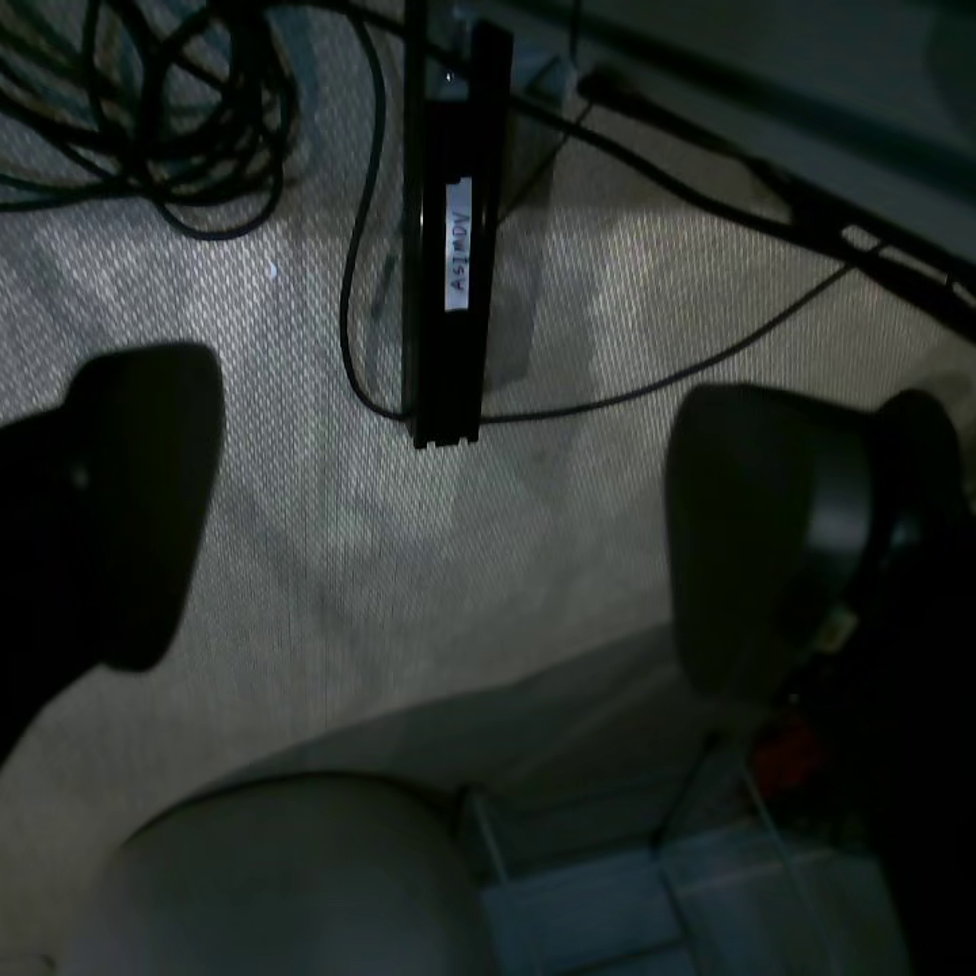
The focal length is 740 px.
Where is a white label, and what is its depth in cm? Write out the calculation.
Position in the image: (457, 286)
Opposite edges: (456, 309), (459, 182)
Size in pixels = sqrt((459 - 456)^2 + (309 - 182)^2) = 127 px
Actual size: about 10.4 cm
Distance from the camera = focal length * actual size / size in pixels = 740 * 10.4 / 127 = 60.6 cm
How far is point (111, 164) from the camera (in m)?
0.553
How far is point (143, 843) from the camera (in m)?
1.122
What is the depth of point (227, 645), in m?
0.931
